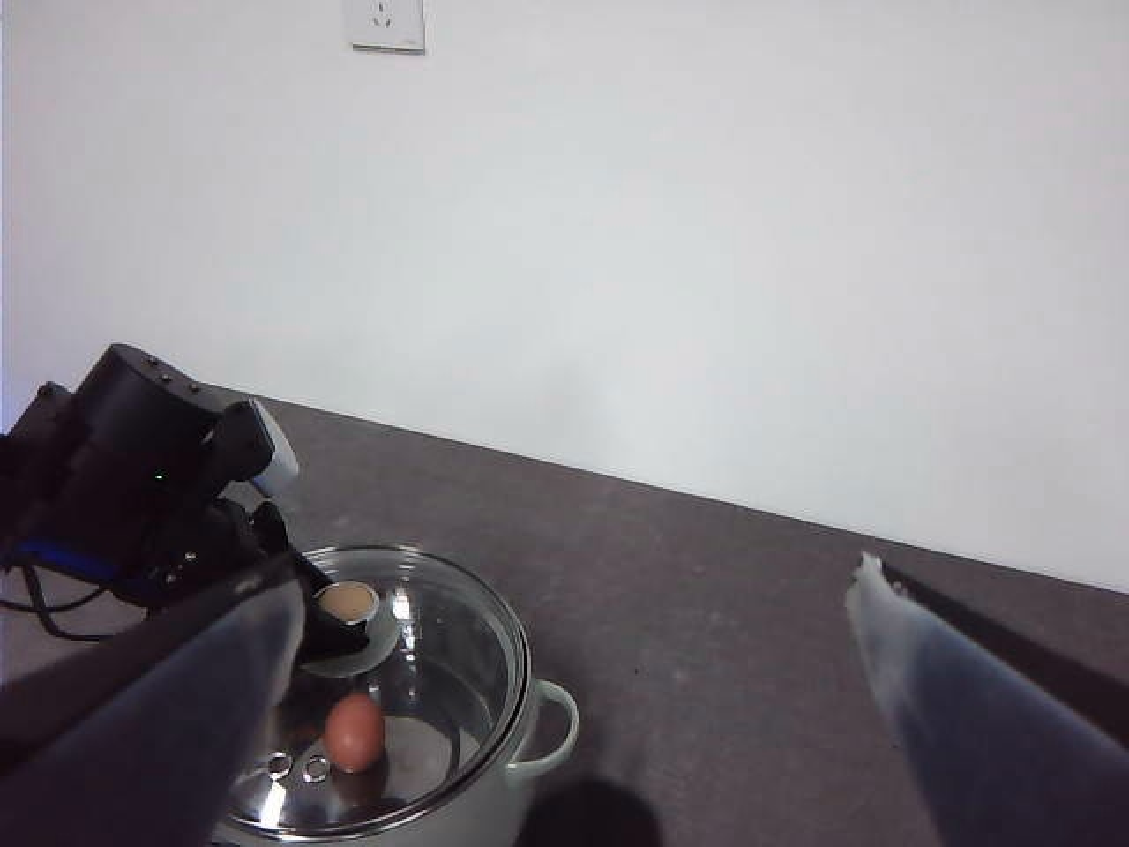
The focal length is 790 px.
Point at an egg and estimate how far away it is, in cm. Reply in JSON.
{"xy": [355, 724], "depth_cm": 53.0}
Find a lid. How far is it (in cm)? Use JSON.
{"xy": [448, 687], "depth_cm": 61.5}
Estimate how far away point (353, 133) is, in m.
0.870
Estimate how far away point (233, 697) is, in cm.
10.5
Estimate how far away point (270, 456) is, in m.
0.404
